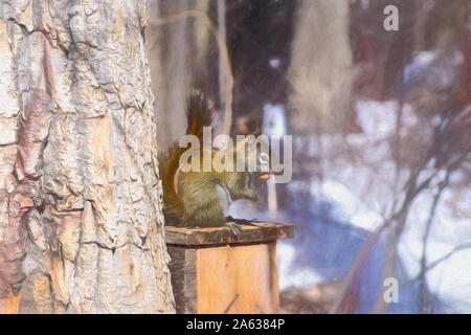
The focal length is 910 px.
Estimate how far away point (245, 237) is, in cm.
119.2
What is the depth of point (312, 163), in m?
1.488
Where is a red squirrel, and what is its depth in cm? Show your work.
Pixel: (202, 184)
Endpoints: (200, 92), (206, 226)
Apparent size = √((206 − 200)² + (226 − 92)²) = 134 px
Physical size ≈ 18.3 cm
Depth = focal length × physical size / apparent size = 910 × 18.3 / 134 = 124.3 cm
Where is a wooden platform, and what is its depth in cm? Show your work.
Pixel: (225, 268)
Endpoints: (171, 271), (275, 265)
Apparent size = √((275 − 171)² + (271 − 265)²) = 104 px
Physical size ≈ 13.6 cm
Depth = focal length × physical size / apparent size = 910 × 13.6 / 104 = 119.0 cm
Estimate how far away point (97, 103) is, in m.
1.020
